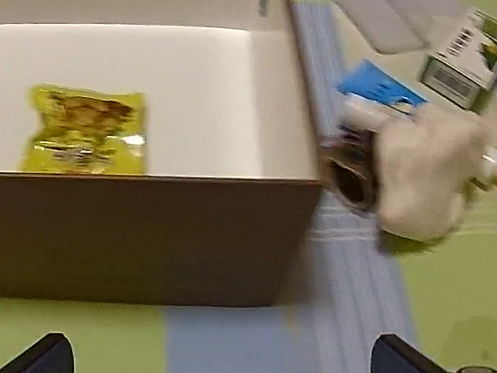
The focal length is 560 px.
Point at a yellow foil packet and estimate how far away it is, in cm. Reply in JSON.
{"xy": [85, 130], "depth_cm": 35.2}
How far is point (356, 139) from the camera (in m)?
0.36
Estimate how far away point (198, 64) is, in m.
0.42
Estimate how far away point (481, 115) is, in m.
0.43
